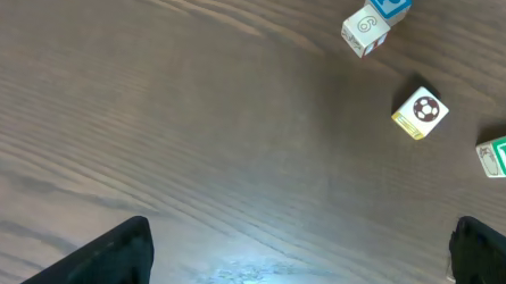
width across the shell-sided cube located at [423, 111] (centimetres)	4
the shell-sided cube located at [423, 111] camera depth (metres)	0.30
